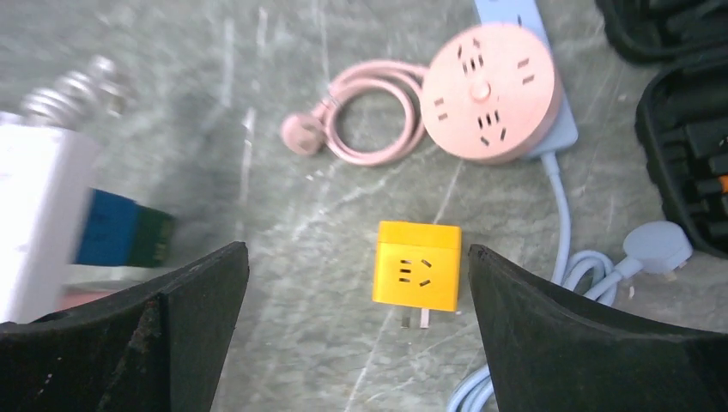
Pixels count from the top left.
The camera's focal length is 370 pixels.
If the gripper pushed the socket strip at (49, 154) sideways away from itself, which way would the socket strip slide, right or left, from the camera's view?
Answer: left
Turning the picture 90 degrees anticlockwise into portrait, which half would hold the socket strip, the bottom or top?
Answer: bottom
